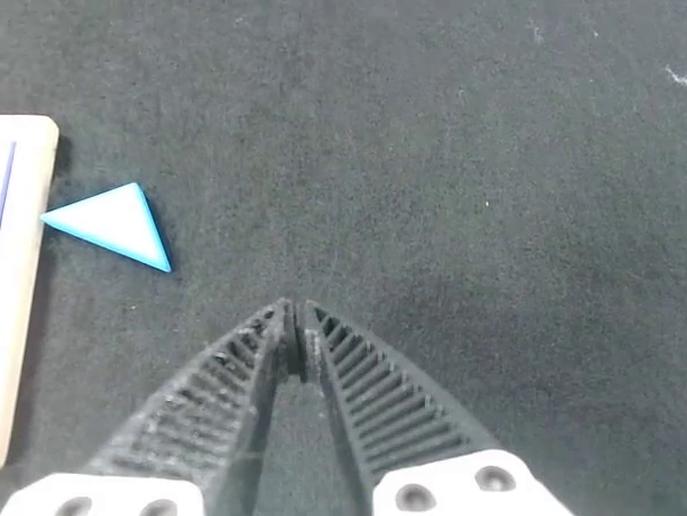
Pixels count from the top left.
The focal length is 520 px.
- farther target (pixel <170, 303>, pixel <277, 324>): pixel <170, 303>
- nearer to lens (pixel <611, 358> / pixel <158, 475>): pixel <158, 475>
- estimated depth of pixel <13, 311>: 6.7 inches
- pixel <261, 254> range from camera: 7.3 inches
